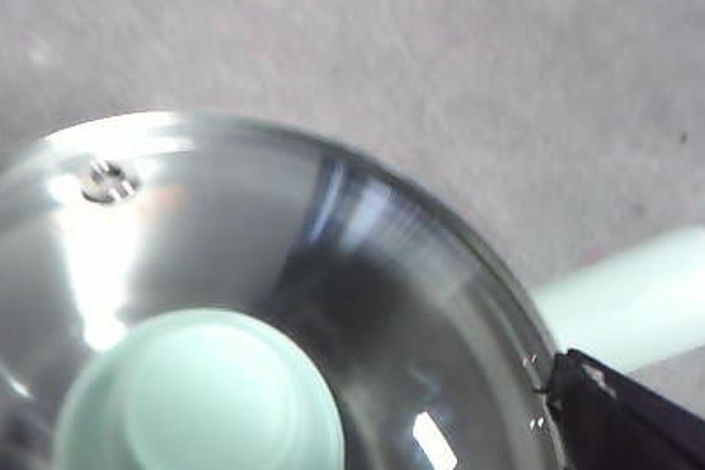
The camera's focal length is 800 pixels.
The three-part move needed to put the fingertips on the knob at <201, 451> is 0.4 inches to the left, 0.2 inches down and 0.4 inches back.
